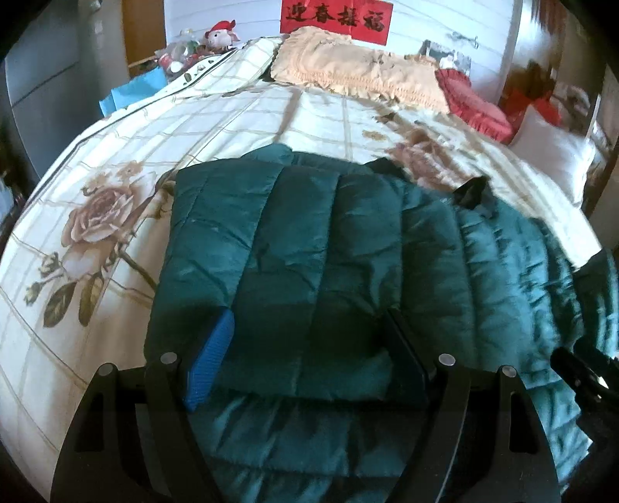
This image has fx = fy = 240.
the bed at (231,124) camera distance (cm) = 35.4
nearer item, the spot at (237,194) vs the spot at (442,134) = spot at (237,194)
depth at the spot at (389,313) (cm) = 10.3
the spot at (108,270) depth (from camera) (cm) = 17.5
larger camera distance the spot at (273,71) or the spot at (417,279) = spot at (273,71)
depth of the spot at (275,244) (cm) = 13.8
